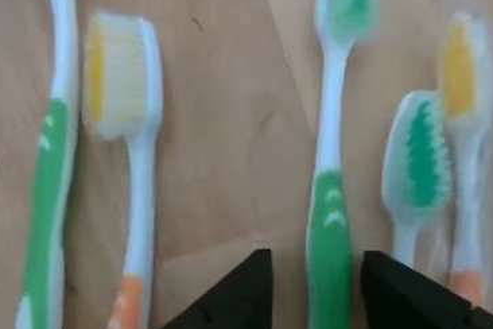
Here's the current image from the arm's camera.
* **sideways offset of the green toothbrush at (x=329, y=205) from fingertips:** right 0.4 cm
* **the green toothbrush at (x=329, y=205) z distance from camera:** 10.7 cm
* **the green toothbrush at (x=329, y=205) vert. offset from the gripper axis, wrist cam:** up 1.5 cm
